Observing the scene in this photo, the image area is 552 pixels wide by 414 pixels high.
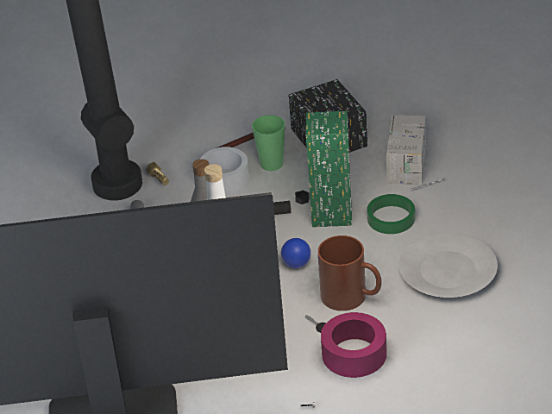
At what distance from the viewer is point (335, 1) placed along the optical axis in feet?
11.954

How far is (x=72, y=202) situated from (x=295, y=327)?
1.948ft

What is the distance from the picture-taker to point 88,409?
2663mm

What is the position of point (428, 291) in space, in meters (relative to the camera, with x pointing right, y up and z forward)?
(0.277, -0.153, 2.829)

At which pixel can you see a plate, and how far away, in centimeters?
(448, 265), 289.5 centimeters

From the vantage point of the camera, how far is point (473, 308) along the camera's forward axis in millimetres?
2807

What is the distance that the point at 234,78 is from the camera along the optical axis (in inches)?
134.78

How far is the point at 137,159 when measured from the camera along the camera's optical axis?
10.565 ft

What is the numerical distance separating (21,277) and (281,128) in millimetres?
876

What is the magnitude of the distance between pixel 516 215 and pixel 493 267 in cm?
17.8

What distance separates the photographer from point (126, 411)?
2.594m

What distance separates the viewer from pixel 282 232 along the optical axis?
9.865 feet

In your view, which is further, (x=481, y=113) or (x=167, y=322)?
(x=481, y=113)

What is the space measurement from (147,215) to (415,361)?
62.0cm

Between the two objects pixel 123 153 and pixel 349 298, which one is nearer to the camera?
pixel 349 298

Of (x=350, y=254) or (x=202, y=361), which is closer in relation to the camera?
(x=202, y=361)

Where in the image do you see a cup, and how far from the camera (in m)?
(269, 141), 3.100 m

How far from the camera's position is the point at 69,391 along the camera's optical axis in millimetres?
2571

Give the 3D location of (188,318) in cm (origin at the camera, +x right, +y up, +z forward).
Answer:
(-14.1, -18.0, 249.8)
